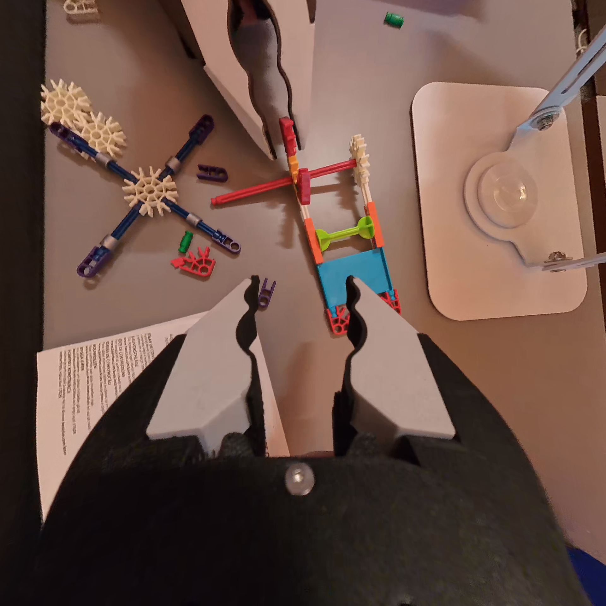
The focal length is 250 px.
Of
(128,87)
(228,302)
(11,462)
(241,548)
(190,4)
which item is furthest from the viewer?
(128,87)

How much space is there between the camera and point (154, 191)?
0.645ft

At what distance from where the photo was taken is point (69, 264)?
19.3 centimetres

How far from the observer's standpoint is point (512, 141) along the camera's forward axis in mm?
245

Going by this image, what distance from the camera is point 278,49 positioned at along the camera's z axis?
0.513 ft

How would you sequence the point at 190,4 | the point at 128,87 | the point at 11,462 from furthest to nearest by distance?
the point at 128,87 → the point at 11,462 → the point at 190,4

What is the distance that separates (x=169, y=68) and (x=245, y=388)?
10.92 inches

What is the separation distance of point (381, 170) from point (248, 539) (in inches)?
10.35

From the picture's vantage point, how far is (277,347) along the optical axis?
212 mm

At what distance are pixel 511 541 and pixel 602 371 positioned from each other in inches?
13.16

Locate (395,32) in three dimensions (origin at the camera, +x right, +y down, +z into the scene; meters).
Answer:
(0.088, -0.258, 0.243)

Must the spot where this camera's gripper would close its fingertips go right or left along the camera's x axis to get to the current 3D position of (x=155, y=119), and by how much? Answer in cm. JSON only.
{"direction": "left", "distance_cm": 12.2}

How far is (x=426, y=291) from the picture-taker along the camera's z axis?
23.3 centimetres

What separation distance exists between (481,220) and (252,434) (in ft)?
0.89

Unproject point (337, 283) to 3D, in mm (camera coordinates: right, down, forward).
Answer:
(30, -17, 217)

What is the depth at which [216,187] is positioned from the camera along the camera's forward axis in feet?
0.70

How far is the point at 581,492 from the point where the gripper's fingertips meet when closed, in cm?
33.9

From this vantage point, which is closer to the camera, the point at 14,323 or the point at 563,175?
the point at 14,323

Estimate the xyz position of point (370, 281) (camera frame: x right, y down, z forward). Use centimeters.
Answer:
(5.8, -1.9, 22.0)

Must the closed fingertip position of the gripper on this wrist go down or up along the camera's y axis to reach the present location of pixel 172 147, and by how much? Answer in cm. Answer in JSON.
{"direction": "up", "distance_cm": 11.3}

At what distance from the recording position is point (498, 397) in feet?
0.77

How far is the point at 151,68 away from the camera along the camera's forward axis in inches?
8.27

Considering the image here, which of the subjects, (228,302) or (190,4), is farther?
(190,4)

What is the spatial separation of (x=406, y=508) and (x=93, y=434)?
0.230ft

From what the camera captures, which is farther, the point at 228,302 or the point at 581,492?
the point at 581,492

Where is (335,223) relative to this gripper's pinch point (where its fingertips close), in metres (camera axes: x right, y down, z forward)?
(0.028, -0.055, 0.072)

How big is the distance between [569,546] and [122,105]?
1.793 ft
